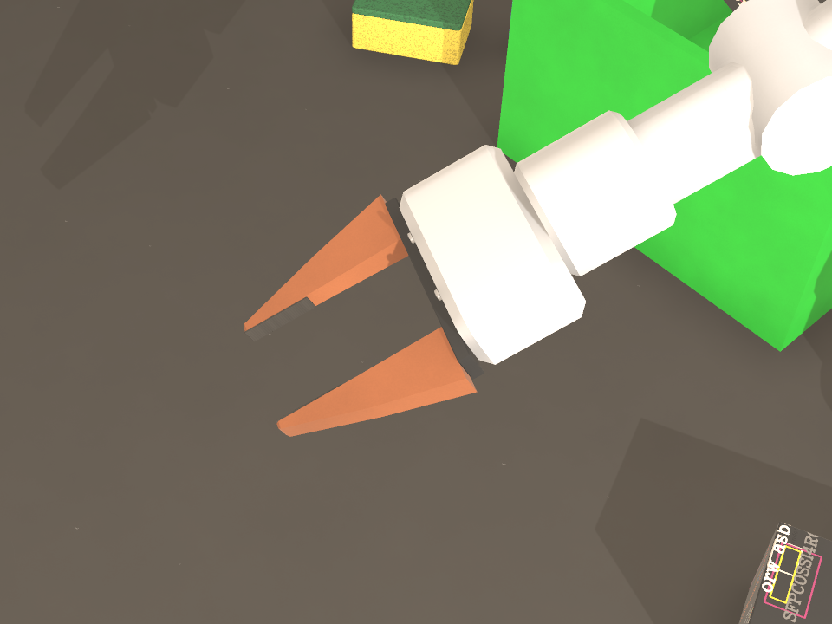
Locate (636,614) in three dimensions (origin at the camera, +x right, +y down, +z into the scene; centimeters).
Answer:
(12.1, 16.7, 71.4)

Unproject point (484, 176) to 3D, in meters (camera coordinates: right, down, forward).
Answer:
(0.030, -0.059, 0.562)

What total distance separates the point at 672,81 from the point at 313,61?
0.338m

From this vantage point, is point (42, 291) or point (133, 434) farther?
point (42, 291)

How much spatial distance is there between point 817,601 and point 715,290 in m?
0.266

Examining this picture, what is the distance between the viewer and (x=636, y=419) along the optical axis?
31.59 inches

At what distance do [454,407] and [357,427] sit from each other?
0.203ft

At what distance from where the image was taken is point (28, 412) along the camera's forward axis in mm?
790

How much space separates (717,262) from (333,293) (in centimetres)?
34.4

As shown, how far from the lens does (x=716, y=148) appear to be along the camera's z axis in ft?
1.757

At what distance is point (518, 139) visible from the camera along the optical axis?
0.937 meters

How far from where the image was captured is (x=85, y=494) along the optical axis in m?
0.753

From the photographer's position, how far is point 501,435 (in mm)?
791

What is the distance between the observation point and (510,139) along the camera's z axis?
3.103ft

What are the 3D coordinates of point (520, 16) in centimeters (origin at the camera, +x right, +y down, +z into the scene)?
(7.0, -19.8, 86.7)

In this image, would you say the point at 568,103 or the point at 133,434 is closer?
the point at 133,434

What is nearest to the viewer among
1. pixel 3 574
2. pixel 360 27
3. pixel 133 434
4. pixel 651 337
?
pixel 3 574

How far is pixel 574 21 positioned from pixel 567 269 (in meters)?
0.346

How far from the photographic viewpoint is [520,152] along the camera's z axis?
944 millimetres

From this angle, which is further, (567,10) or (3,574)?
(567,10)

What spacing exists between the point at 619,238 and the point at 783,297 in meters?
0.309

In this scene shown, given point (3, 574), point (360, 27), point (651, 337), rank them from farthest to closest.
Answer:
point (360, 27), point (651, 337), point (3, 574)

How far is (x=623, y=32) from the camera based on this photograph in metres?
0.802
